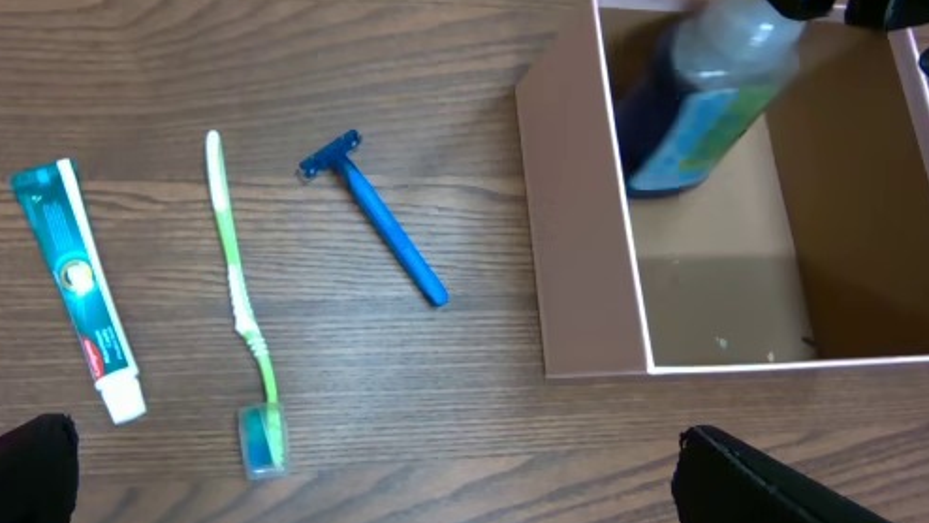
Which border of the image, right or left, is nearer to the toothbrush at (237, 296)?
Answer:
left
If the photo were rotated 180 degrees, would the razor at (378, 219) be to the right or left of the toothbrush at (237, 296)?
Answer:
left
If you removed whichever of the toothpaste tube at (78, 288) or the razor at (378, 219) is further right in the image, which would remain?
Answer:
the toothpaste tube
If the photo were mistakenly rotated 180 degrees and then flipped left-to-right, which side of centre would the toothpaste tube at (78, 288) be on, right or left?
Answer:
left
